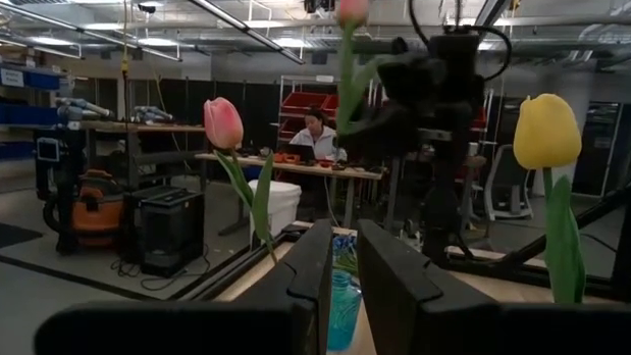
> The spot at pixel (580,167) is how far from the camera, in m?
4.576 m
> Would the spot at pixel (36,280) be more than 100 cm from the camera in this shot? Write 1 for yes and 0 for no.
1
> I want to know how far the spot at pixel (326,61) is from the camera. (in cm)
494.2 cm
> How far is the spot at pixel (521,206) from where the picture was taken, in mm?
2880 mm
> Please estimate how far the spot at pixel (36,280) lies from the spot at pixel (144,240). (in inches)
24.9 in
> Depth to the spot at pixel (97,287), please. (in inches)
79.3 in
